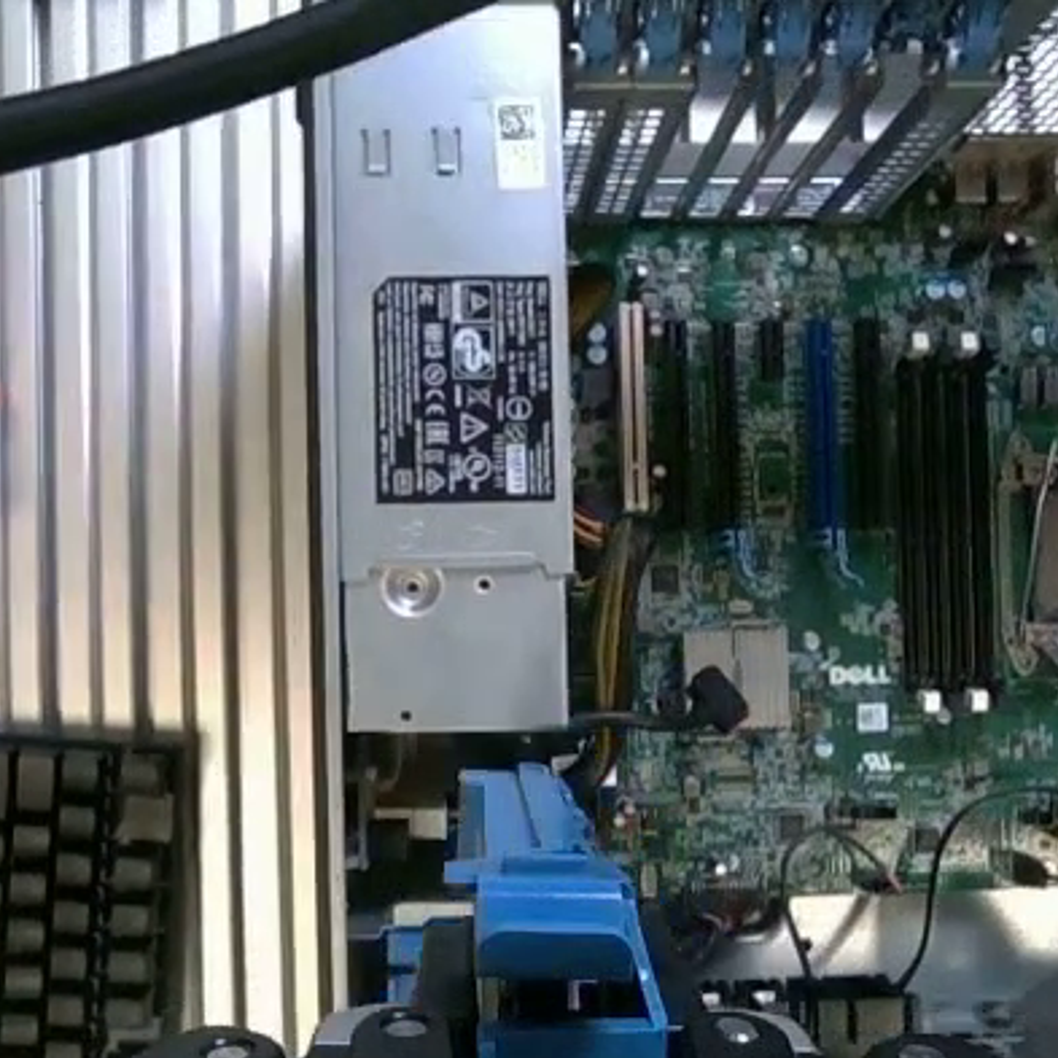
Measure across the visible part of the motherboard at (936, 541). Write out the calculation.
Real size ≈ 26.5 cm
Endpoints: (932, 211), (941, 825)
Size in pixels = √((941 - 932)² + (825 - 211)²) = 614 px
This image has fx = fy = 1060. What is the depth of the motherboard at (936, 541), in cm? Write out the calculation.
Depth = focal length · real size / size in pixels = 1060 · 26.5 / 614 = 45.7 cm
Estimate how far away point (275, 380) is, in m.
0.467
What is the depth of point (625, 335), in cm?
43.7
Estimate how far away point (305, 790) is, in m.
0.463
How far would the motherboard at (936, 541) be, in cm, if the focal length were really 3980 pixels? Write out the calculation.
Depth = focal length · real size / size in pixels = 3980 · 26.5 / 614 = 171.8 cm
